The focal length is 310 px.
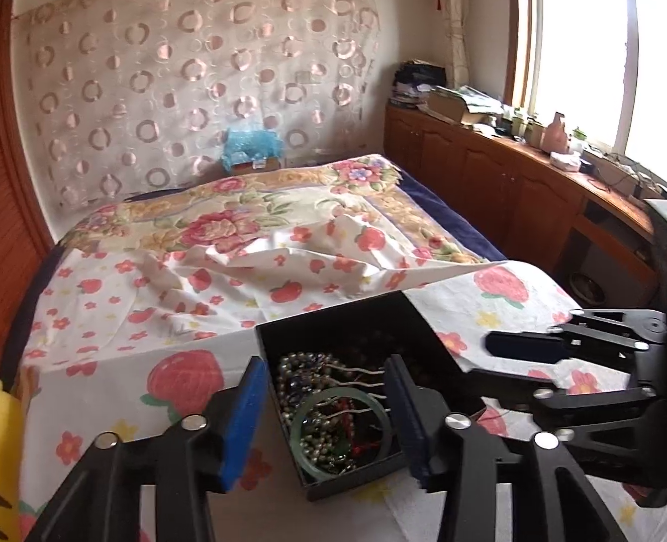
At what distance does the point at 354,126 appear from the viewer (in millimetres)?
1993

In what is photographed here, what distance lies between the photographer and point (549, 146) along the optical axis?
1198 millimetres

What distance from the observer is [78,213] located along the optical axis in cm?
149.8

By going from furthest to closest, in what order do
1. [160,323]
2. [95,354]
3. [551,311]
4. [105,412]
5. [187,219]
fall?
[187,219] > [160,323] > [95,354] > [551,311] > [105,412]

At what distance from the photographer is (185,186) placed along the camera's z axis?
1.79 metres

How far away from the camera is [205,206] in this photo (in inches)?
43.14

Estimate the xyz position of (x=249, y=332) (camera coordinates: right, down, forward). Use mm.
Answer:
(-83, 60, 293)

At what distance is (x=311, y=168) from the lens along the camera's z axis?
1321 mm

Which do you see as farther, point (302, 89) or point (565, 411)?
point (302, 89)

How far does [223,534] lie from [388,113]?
232.5 cm

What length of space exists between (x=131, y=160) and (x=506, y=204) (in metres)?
2.12

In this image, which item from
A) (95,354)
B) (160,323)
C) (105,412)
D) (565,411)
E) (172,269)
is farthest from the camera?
(172,269)

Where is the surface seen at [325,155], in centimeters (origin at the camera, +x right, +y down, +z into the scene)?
(-4.9, -79.9, 203.9)

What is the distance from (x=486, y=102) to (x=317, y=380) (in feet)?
5.88

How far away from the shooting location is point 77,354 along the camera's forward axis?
1.363 ft

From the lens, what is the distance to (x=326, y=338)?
258mm

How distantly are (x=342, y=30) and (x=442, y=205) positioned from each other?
1390 millimetres

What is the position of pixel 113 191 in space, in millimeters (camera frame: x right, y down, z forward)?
(-1400, -527, 1567)

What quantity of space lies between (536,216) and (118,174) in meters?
2.32

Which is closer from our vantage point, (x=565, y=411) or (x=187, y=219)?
(x=565, y=411)

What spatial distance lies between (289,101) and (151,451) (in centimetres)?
204.9

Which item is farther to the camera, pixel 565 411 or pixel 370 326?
pixel 370 326

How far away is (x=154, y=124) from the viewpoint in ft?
4.82
